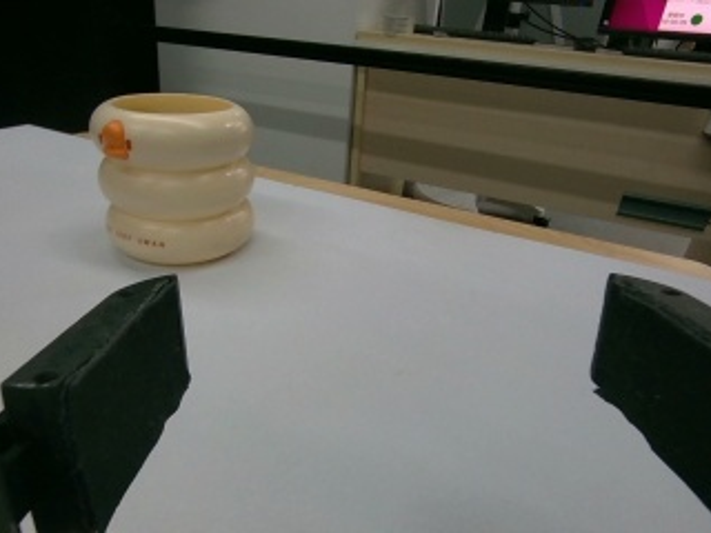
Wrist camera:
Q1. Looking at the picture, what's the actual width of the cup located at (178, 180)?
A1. 96 mm

